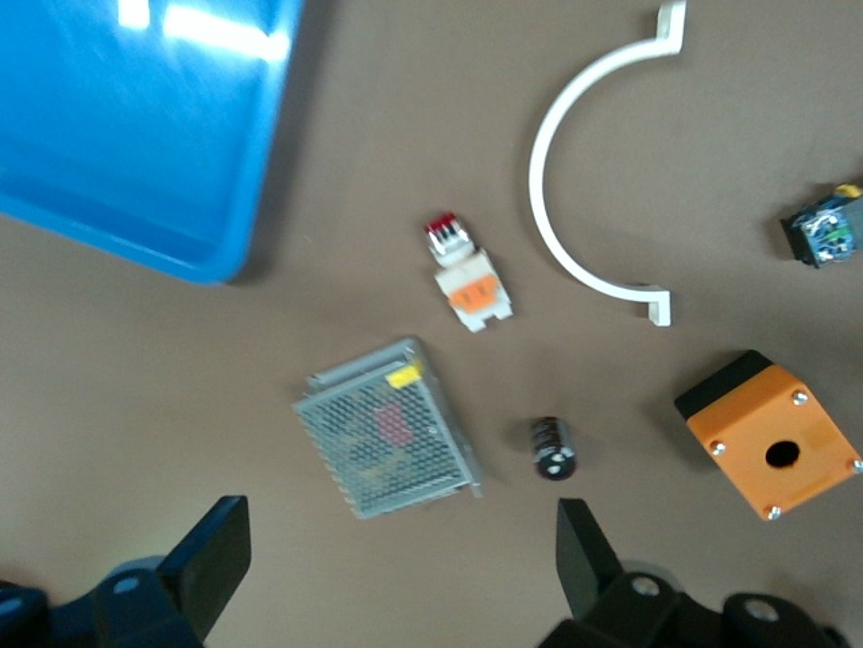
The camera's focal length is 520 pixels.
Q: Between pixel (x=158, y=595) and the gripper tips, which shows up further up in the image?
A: the gripper tips
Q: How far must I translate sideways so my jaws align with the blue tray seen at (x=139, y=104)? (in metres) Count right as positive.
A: -0.201
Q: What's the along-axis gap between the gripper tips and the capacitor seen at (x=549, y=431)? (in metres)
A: 0.226
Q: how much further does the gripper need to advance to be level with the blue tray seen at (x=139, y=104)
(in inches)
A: 8.8
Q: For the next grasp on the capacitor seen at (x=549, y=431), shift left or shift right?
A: right
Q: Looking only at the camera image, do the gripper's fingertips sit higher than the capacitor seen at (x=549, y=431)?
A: no
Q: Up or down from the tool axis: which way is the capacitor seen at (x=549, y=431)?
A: down
